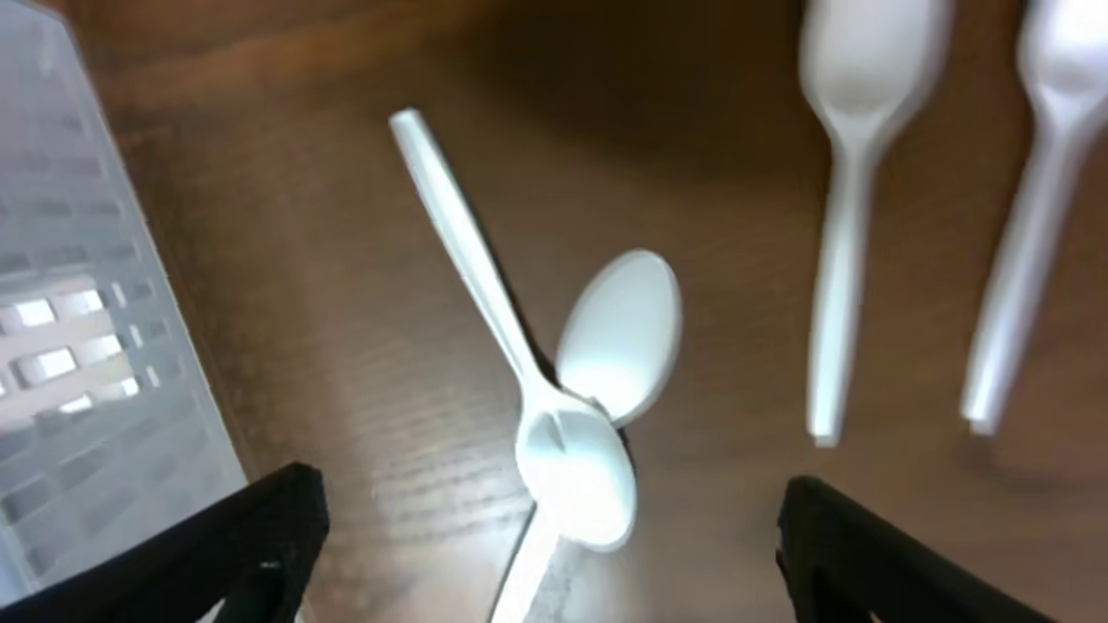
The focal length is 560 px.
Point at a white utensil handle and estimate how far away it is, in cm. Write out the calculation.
Location: (440, 192)
Endpoints: (401, 111), (527, 379)
Apparent size = √((527 - 401)² + (379 - 111)²) = 296 px
Physical size ≈ 10.0 cm
Depth = focal length · physical size / apparent size = 560 · 10.0 / 296 = 18.9 cm
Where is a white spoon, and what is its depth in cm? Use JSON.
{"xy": [875, 40], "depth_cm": 17.0}
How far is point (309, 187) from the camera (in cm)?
19.0
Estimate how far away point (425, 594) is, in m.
0.218
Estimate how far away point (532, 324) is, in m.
0.198
